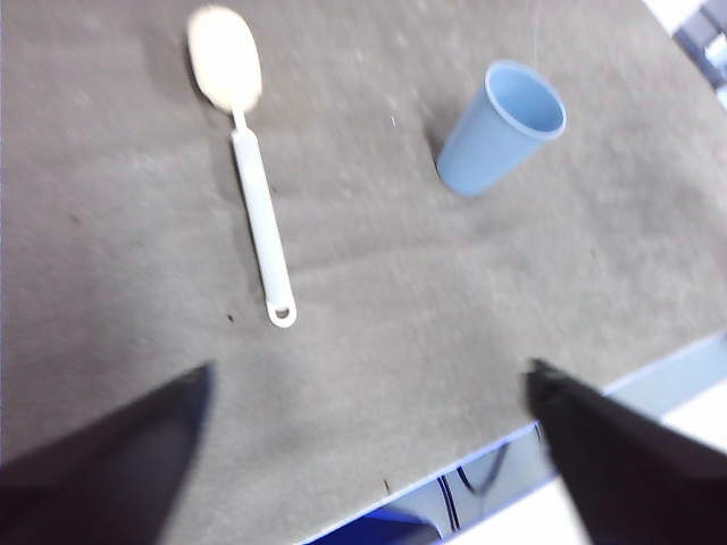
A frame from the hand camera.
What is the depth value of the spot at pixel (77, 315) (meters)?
Roughly 0.323 meters.

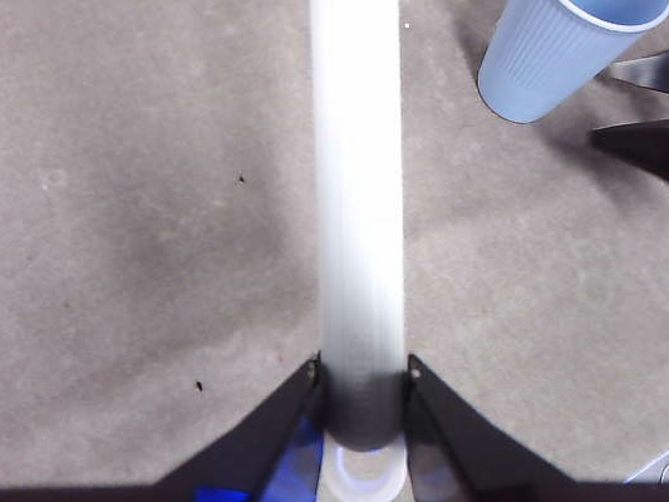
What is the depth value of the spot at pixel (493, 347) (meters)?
Roughly 0.328 meters.

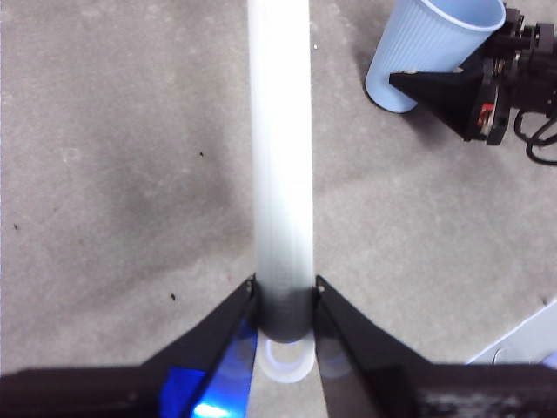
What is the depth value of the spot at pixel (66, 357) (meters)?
Roughly 0.266 meters.

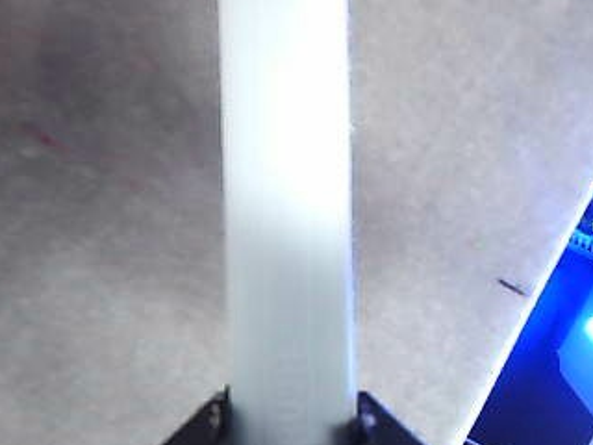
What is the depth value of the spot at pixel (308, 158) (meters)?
Roughly 0.113 meters.

